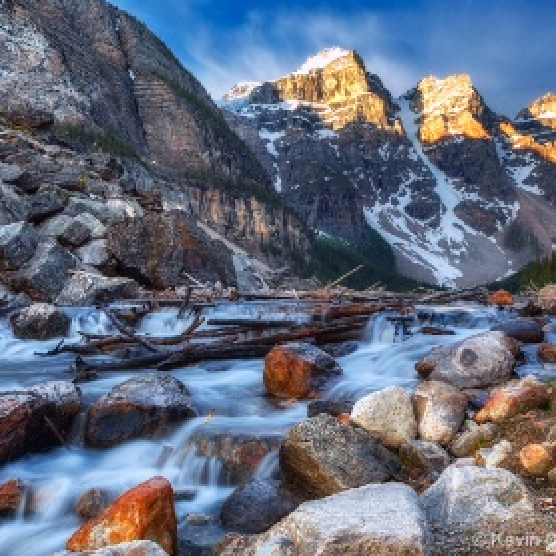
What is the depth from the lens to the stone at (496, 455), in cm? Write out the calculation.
Edges: (477, 464), (513, 448)
Physical size across the view ≈ 34.8 cm
Size in the image = √((513 - 477)² + (464 - 448)²) = 39 px
Focal length ≈ 600 px
Distance from the camera = focal length · physical size / size in the image = 600 · 34.8 / 39 = 535.4 cm
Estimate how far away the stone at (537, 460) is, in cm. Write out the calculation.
Edges: (518, 458), (553, 458)
Physical size across the view ≈ 28.1 cm
Size in the image = 553 - 518 = 35 px
Distance from the camera = focal length · physical size / size in the image = 600 · 28.1 / 35 = 481.7 cm
